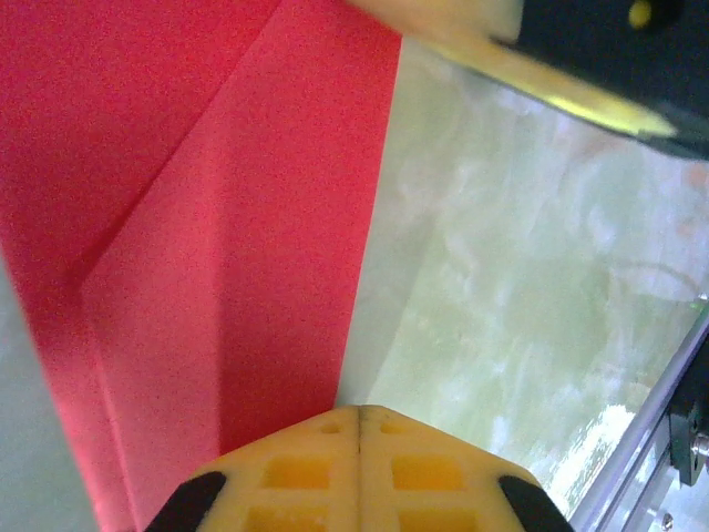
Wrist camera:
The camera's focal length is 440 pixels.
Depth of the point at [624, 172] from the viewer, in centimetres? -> ~16.9 cm
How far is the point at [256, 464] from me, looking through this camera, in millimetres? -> ~67 mm
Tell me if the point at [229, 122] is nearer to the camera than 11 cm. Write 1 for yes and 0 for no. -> 1
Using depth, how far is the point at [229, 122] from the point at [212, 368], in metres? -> ~0.041 m
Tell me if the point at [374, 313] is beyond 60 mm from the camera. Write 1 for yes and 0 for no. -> 1
